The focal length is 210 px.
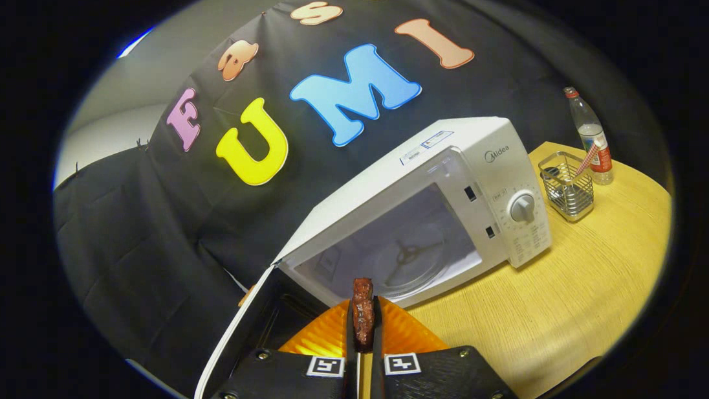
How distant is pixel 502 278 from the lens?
247 millimetres

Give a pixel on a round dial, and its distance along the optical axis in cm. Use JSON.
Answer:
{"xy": [523, 208], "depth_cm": 18.7}

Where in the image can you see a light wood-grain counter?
(565,298)

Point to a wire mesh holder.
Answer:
(566, 188)

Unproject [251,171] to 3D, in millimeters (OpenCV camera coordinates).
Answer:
(-384, -126, 721)

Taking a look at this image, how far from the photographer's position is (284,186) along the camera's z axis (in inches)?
28.36

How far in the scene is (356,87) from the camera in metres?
0.581

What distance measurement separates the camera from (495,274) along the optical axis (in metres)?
0.265

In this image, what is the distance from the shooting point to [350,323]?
9.5 centimetres

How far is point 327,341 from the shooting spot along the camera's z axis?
0.078 metres

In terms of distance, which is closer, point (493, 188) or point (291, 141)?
point (493, 188)

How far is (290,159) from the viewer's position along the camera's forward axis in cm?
69.1

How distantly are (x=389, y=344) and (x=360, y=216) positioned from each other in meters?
0.168

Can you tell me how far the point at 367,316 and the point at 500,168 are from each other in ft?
0.649

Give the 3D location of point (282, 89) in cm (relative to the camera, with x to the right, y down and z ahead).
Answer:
(-25.2, -44.2, 61.5)

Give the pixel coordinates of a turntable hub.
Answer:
[411,252]

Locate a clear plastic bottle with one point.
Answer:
(589, 136)

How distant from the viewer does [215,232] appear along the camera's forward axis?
2.604 feet

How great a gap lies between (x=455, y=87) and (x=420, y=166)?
55.4 cm

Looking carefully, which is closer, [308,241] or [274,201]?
[308,241]

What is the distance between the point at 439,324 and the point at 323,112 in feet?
2.275

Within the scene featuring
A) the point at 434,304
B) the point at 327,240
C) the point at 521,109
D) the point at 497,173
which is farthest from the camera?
the point at 521,109

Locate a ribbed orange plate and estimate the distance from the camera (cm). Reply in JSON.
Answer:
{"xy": [325, 334], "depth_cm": 8.4}
